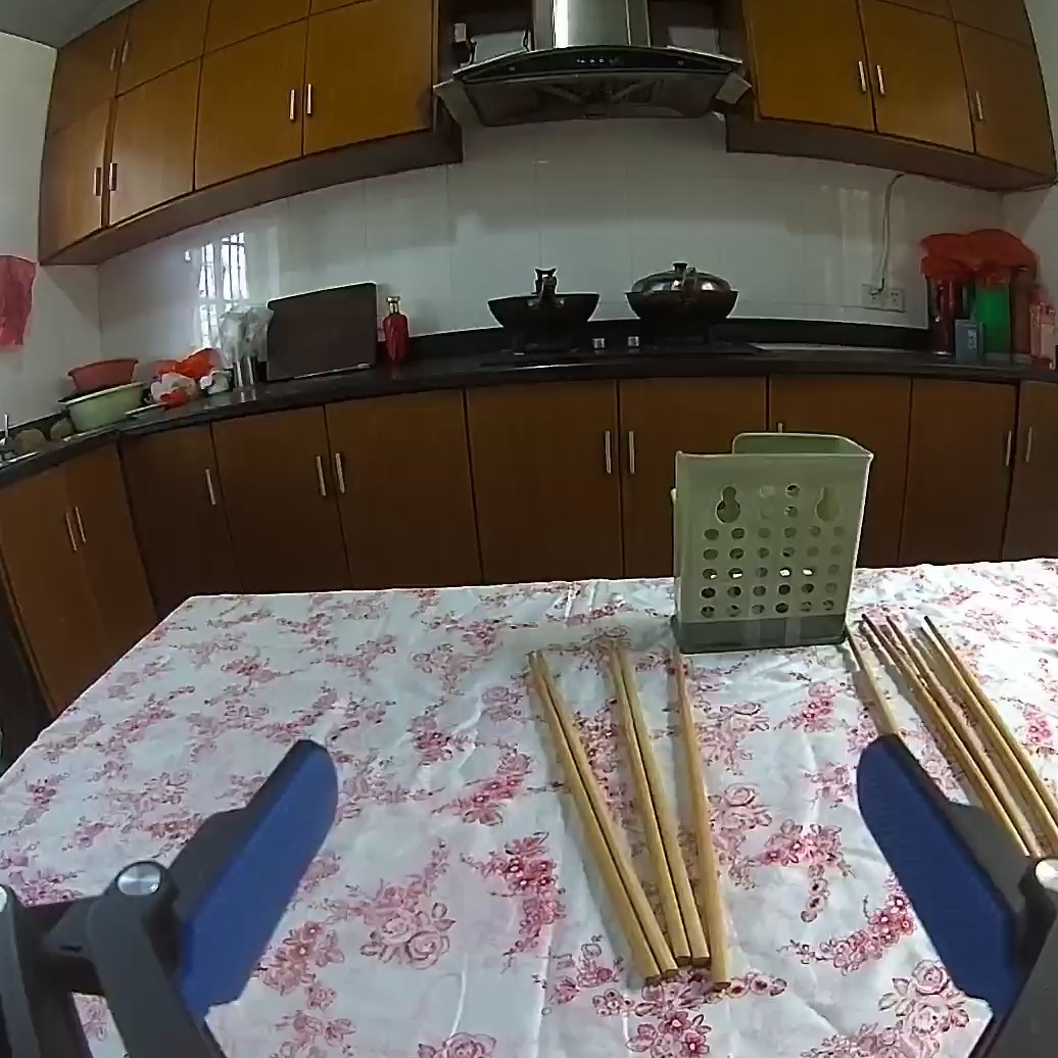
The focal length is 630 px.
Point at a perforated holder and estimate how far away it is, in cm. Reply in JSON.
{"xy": [766, 521], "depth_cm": 40.3}
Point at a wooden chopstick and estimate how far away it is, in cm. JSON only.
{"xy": [715, 917], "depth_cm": 22.6}
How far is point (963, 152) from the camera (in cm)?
139.3
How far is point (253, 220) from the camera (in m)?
1.771
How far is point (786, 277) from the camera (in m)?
1.896
